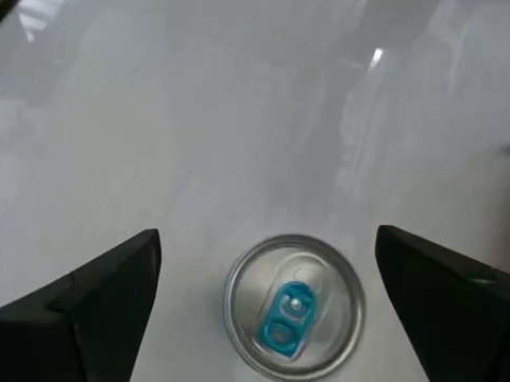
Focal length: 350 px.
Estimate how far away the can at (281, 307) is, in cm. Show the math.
Actual size ≈ 5.3 cm
Edges: (224, 307), (364, 307)
Size in pixels = 364 − 224 = 140 px
Distance from the camera = focal length × actual size ÷ size in pixels = 350 × 5.3 ÷ 140 = 13.2 cm
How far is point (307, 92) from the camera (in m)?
0.322
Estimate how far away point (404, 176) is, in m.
0.300
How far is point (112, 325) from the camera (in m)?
0.073
